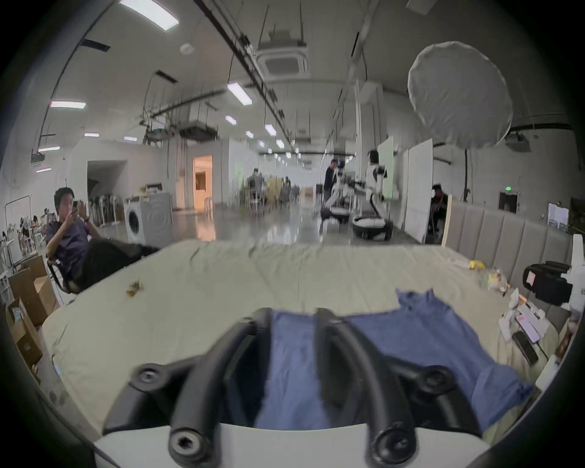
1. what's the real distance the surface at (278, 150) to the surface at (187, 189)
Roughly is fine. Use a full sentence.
The 3D distance between the surface at (278, 150) and the surface at (187, 189) comes to 15 feet.
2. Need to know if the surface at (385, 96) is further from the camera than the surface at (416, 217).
Yes.
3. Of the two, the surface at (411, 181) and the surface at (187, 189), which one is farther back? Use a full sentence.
Comparing the surface at (411, 181) with the surface at (187, 189), the object at greater depth is the surface at (187, 189).
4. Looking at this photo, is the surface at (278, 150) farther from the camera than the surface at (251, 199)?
Yes.
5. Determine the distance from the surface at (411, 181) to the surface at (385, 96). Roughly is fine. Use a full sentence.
The distance from the surface at (411, 181) to the surface at (385, 96) is 17 feet.
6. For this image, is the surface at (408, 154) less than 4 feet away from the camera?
No.
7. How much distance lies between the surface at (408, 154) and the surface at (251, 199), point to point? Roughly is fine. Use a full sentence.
The surface at (408, 154) and the surface at (251, 199) are 16 feet apart.
